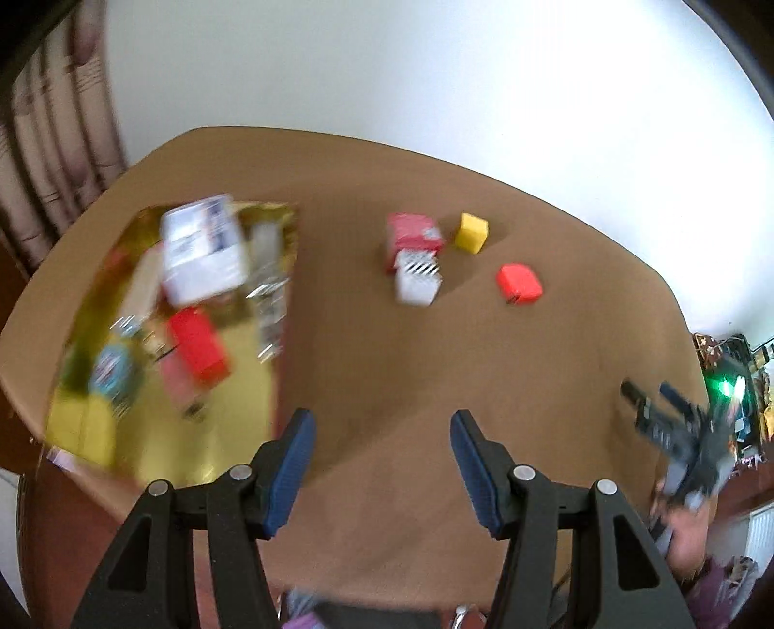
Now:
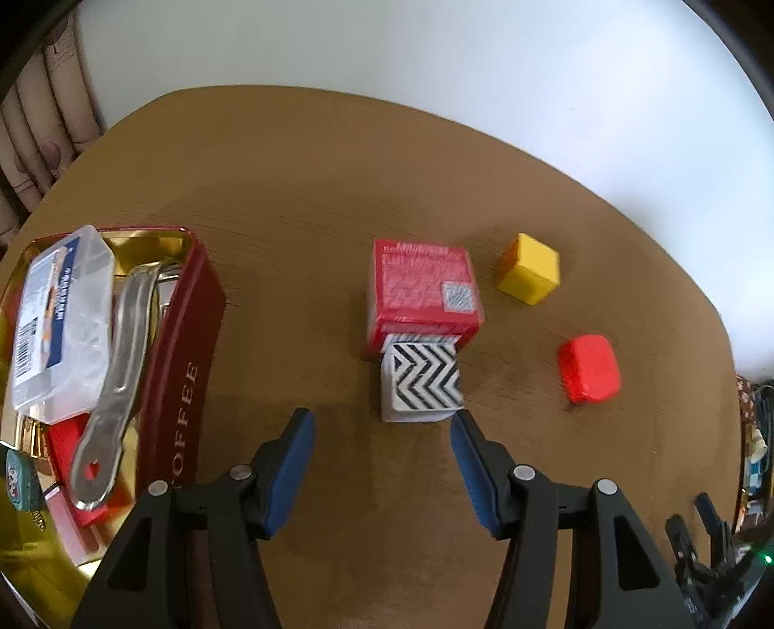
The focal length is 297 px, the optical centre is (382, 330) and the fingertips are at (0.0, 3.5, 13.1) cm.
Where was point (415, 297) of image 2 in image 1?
[411, 234]
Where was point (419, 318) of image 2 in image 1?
[414, 243]
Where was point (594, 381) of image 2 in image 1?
[521, 289]
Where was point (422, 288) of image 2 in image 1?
[414, 230]
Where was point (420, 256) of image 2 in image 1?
[411, 219]
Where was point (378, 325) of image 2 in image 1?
[393, 247]
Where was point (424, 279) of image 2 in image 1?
[414, 227]
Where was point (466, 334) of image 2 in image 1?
[438, 250]
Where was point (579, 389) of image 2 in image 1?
[511, 293]
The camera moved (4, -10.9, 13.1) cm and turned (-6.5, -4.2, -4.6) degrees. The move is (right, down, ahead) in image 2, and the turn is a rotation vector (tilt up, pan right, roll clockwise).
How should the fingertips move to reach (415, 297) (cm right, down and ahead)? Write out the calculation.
Same point in image 1: (411, 234)
Lens distortion: small
Corrected for the turn = (411, 234) rotated by (6.5, 4.2, 4.6) degrees = (444, 198)
Disparity in y = 198 - 297 = -99 px
Pixels from centre = 198 - 330 = -132 px
Depth = (focal length · move down - pixels from centre · move ahead) / disparity = (297 · (-10.9) - (-132) · 13.1) / (-99) = (-3237.3 - (-1729.2)) / (-99) = -1508.1 / (-99) = 15.2 cm
Right of the camera = (x - centre x) · depth / focal length = (415 - 382) · 15.2 / 297 = 1.7 cm
Down from the camera = (y - centre y) · depth / focal length = (297 - 330) · 15.2 / 297 = -1.7 cm
Offset = (right, down, depth) - fingertips = (1.7, -1.7, 15.2) - (0.0, 3.5, 13.1) = (1.7, -5.2, 2.1) cm
Between the fingers? no
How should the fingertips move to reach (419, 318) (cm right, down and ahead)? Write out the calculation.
Same point in image 1: (414, 243)
Lens distortion: small
Corrected for the turn = (414, 243) rotated by (6.5, 4.2, 4.6) degrees = (447, 208)
Disparity in y = 208 - 318 = -110 px
Pixels from centre = 208 - 330 = -122 px
Depth = (focal length · move down - pixels from centre · move ahead) / disparity = (297 · (-10.9) - (-122) · 13.1) / (-110) = (-3237.3 - (-1598.2)) / (-110) = -1639.1 / (-110) = 14.9 cm
Right of the camera = (x - centre x) · depth / focal length = (419 - 382) · 14.9 / 297 = 1.9 cm
Down from the camera = (y - centre y) · depth / focal length = (318 - 330) · 14.9 / 297 = -0.6 cm
Offset = (right, down, depth) - fingertips = (1.9, -0.6, 14.9) - (0.0, 3.5, 13.1) = (1.9, -4.1, 1.8) cm
Between the fingers? no
